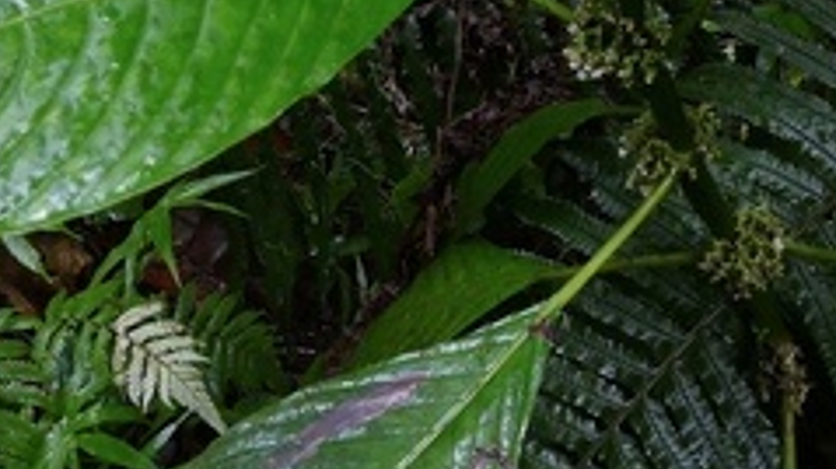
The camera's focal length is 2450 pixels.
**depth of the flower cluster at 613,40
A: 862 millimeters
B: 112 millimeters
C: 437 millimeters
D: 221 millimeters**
A

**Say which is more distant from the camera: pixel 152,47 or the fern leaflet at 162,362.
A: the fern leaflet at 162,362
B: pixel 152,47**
A

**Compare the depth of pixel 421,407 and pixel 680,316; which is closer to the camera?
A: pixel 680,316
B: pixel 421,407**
B

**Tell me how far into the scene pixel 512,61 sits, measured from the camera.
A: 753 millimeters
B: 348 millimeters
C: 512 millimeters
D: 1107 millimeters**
D

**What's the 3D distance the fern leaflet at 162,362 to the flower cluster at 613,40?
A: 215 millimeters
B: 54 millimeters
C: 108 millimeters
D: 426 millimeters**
A

